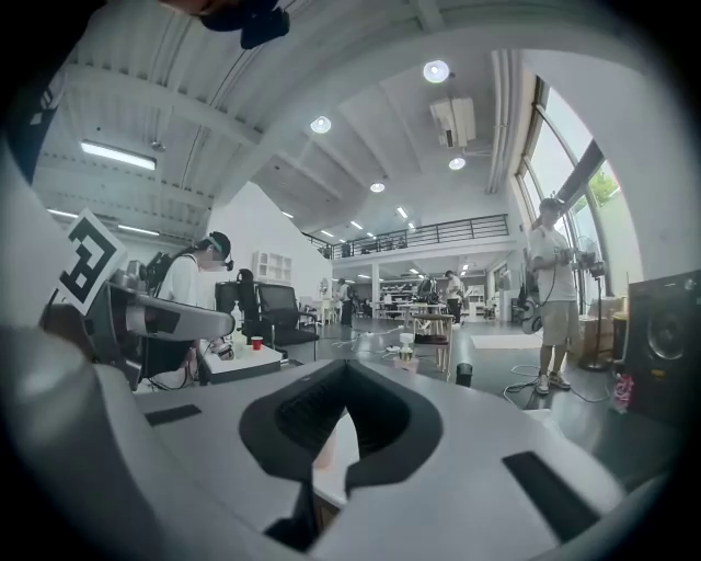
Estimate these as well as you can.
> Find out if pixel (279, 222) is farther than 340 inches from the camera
No.
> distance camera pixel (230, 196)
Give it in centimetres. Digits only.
210.1
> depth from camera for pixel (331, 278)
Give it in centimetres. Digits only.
568.1
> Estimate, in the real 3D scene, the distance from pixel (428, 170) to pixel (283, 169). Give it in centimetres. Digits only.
528.3
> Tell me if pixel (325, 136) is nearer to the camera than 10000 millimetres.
Yes.
